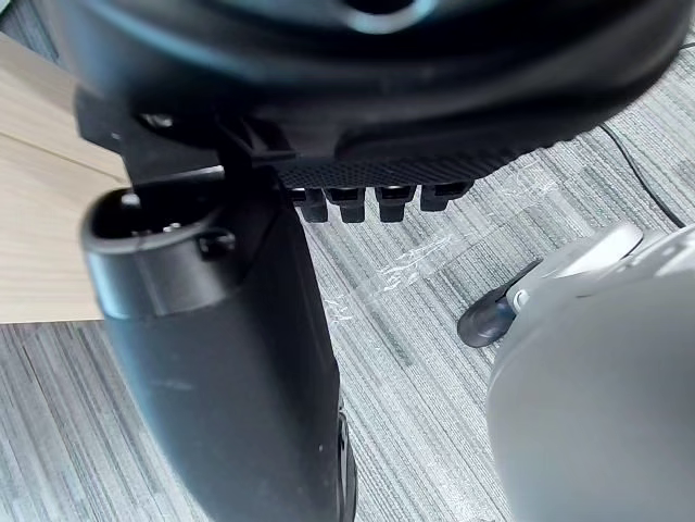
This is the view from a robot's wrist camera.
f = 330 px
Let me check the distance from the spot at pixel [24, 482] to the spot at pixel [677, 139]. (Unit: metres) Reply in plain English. Looks like 1.630 meters.
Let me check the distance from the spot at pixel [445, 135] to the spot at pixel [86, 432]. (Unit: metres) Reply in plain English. Looks like 1.082 meters.
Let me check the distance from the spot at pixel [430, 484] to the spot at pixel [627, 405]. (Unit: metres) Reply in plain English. Looks like 0.565 meters.
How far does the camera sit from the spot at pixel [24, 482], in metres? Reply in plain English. Roughly 0.835 meters.
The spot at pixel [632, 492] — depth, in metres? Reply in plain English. Looks like 0.116 meters.
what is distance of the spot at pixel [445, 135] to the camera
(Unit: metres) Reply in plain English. Around 0.051 meters.
